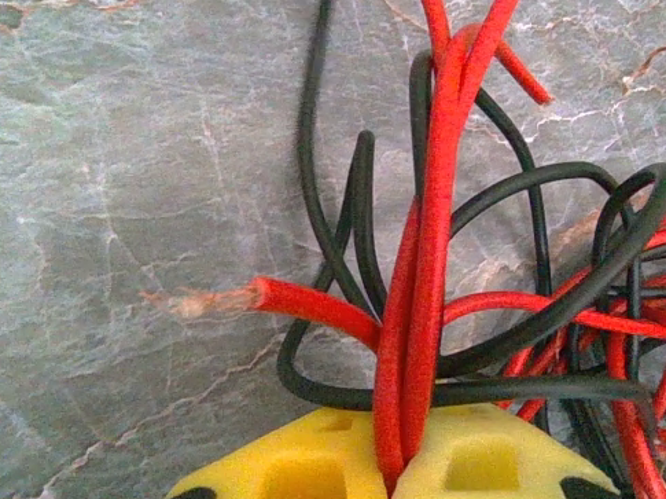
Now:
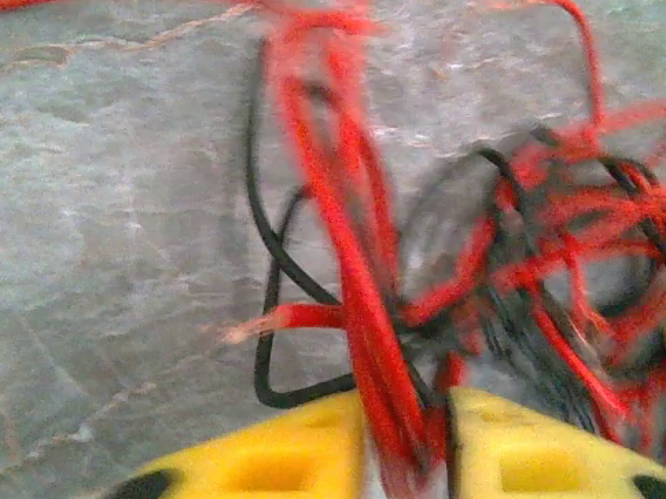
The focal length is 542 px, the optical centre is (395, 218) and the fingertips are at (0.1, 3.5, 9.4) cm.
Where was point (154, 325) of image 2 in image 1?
[136, 361]
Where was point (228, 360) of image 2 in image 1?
[229, 402]
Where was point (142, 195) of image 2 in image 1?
[119, 197]
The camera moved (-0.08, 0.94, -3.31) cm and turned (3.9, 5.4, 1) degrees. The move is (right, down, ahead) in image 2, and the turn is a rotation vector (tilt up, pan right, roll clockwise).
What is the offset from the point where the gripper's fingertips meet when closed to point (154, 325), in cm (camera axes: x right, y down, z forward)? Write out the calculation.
Same point in image 1: (136, 361)
Lens distortion: small
Corrected for the turn = (136, 361) rotated by (-3.9, -5.4, -1) degrees = (67, 415)
Parallax in y = 415 - 325 = 90 px
Pixels from centre = 415 - 218 = 197 px
Depth = (focal length * move down - pixels from centre * move ahead) / parallax = (542 * 0.94 - 197 * (-3.31)) / 90 = (509.48 - (-652.07)) / 90 = 1161.55 / 90 = 12.9 cm
Right of the camera = (x - centre x) * depth / focal length = (154 - 395) * 12.9 / 542 = -5.7 cm
Down from the camera = (y - centre y) * depth / focal length = (325 - 218) * 12.9 / 542 = 2.5 cm
Offset = (right, down, depth) - fingertips = (-5.7, 2.5, 12.9) - (0.1, 3.5, 9.4) = (-5.8, -1.0, 3.5) cm
Between the fingers? no
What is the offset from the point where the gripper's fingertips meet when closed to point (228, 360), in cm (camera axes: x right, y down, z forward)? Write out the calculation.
Same point in image 1: (229, 402)
Lens distortion: small
Corrected for the turn = (229, 402) rotated by (-3.9, -5.4, -1) degrees = (170, 455)
Parallax in y = 455 - 360 = 95 px
Pixels from centre = 455 - 218 = 237 px
Depth = (focal length * move down - pixels from centre * move ahead) / parallax = (542 * 0.94 - 237 * (-3.31)) / 95 = (509.48 - (-784.47)) / 95 = 1293.95 / 95 = 13.6 cm
Right of the camera = (x - centre x) * depth / focal length = (228 - 395) * 13.6 / 542 = -4.2 cm
Down from the camera = (y - centre y) * depth / focal length = (360 - 218) * 13.6 / 542 = 3.6 cm
Offset = (right, down, depth) - fingertips = (-4.2, 3.6, 13.6) - (0.1, 3.5, 9.4) = (-4.3, 0.1, 4.2) cm
Between the fingers? no
